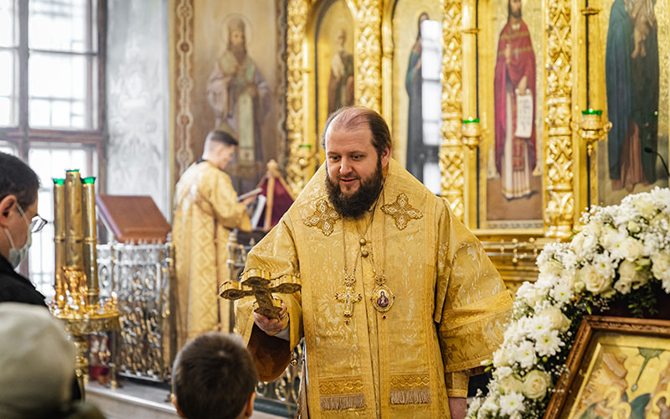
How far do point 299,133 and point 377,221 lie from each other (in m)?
6.75

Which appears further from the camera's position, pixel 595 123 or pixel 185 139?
pixel 185 139

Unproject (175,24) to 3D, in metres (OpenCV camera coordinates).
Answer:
(-1.91, -2.21, 10.75)

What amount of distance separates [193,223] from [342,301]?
5591 millimetres

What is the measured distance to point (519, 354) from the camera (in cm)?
235

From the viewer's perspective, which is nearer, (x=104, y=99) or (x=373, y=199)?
(x=373, y=199)

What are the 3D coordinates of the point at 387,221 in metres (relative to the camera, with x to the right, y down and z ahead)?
(0.20, 0.05, 3.42)

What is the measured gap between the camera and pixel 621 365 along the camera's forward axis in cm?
223

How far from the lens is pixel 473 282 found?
323 centimetres

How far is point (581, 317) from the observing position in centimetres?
237

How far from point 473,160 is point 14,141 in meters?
6.30

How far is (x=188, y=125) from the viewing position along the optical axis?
35.4 ft

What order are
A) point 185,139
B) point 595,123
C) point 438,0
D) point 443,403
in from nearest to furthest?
point 443,403, point 595,123, point 438,0, point 185,139

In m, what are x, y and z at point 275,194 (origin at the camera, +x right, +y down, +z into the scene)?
(-0.61, -0.15, 9.30)

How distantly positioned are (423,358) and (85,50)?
9.97 metres

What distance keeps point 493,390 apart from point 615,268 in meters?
0.46

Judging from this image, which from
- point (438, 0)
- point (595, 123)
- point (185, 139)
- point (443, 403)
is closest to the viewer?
point (443, 403)

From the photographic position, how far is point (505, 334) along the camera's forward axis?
244 centimetres

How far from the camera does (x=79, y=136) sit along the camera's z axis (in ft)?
39.1

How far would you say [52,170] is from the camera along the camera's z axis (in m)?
11.9

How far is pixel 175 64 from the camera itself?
10.7 meters

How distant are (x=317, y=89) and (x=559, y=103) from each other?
3476 millimetres

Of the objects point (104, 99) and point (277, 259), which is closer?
point (277, 259)
